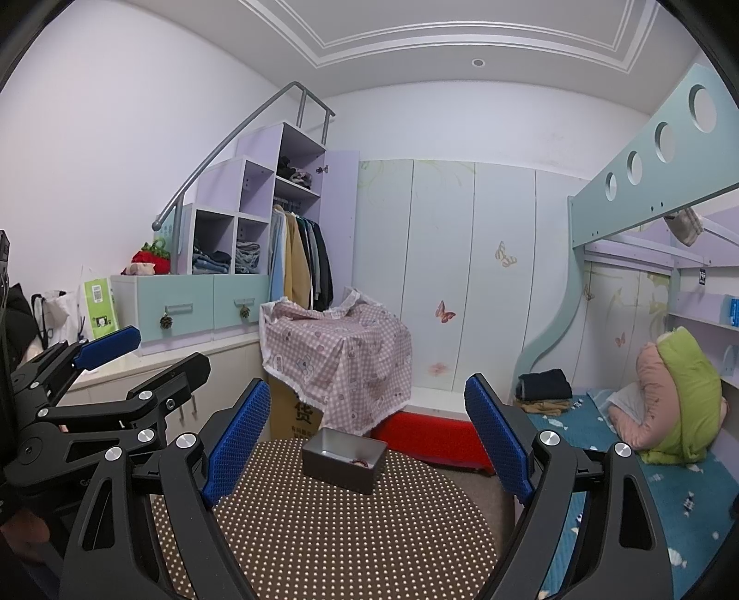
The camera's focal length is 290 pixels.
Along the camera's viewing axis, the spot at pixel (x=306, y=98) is 72.8 inches out.
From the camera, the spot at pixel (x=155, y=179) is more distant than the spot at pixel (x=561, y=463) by 38.4 inches.
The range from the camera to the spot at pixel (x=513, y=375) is 62.3 inches.
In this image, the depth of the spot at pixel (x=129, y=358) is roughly 30.5 inches.
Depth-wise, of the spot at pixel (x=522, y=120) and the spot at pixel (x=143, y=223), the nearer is the spot at pixel (x=143, y=223).
